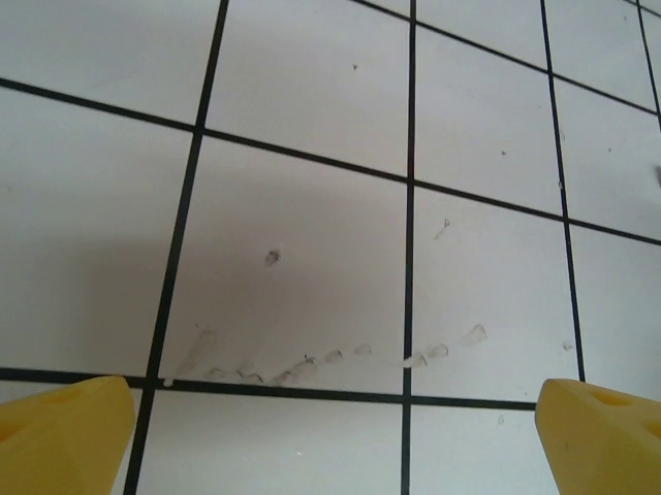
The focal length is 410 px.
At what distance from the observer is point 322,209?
0.587 feet

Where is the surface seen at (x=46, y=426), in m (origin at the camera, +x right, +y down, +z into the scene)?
(-0.046, 0.029, 0.066)

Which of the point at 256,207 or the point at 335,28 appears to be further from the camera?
the point at 335,28

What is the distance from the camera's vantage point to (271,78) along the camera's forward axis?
0.187 metres

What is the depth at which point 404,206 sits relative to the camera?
7.62 inches

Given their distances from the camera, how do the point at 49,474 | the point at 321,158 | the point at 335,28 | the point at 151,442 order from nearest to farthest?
the point at 49,474 → the point at 151,442 → the point at 321,158 → the point at 335,28

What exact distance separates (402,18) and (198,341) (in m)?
0.201

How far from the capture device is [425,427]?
169mm

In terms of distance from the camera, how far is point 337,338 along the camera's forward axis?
0.166 metres

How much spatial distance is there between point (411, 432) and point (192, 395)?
3.47 inches

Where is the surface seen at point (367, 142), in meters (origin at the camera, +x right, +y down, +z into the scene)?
(0.019, -0.051, 0.196)

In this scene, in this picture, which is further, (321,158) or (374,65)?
(374,65)

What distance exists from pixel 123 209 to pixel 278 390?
0.089 meters

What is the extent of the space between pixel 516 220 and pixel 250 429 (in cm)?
16.6

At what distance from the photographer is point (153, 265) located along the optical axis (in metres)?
0.150

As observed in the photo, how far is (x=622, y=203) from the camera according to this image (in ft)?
0.814

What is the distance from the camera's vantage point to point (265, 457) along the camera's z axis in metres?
0.146

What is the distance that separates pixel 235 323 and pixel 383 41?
16.5 centimetres

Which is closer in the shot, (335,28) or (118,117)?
(118,117)

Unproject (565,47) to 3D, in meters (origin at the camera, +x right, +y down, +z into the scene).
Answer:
(0.158, -0.135, 0.270)

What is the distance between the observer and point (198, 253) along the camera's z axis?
0.156m

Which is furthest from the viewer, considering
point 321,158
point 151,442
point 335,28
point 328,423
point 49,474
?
point 335,28
